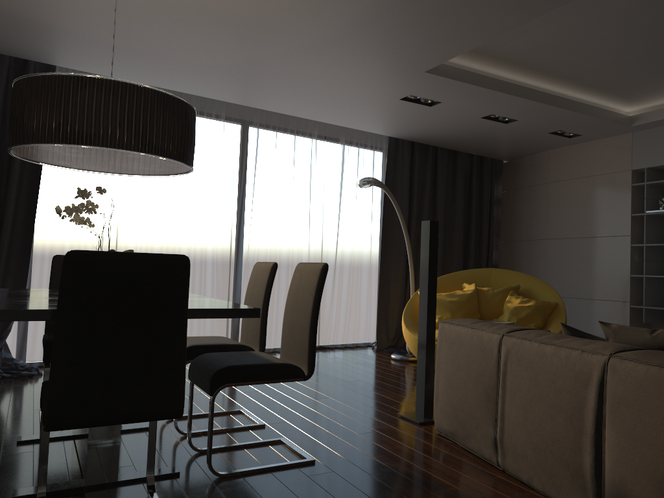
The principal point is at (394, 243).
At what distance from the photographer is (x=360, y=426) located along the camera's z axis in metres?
3.42

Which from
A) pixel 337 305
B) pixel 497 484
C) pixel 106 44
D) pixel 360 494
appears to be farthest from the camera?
pixel 337 305

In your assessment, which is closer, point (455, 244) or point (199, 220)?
point (199, 220)

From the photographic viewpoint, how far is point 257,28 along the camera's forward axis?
12.3 ft

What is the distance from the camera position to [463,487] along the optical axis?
2.49m

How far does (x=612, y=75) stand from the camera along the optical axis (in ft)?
16.2

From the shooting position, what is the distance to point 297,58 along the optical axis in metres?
4.27

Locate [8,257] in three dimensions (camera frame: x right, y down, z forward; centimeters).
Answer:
(-316, 12, 468)

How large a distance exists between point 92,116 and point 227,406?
213cm

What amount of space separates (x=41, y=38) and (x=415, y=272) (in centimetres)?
451

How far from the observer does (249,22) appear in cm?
367

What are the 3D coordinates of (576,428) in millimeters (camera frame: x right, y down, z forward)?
(690, 704, 2165)

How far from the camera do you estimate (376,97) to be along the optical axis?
17.0 feet

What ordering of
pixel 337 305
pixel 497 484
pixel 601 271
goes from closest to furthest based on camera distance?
pixel 497 484, pixel 601 271, pixel 337 305

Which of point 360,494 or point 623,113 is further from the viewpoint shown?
point 623,113

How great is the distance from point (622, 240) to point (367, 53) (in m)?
3.55

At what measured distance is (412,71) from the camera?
4451 millimetres

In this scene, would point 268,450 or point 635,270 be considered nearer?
point 268,450

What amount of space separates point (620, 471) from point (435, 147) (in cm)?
573

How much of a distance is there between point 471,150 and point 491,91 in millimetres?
2348

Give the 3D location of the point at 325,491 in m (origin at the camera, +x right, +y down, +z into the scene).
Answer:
(-0.29, 1.04, 2.40)

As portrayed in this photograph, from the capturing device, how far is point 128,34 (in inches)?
155

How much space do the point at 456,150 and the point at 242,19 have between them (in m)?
4.24
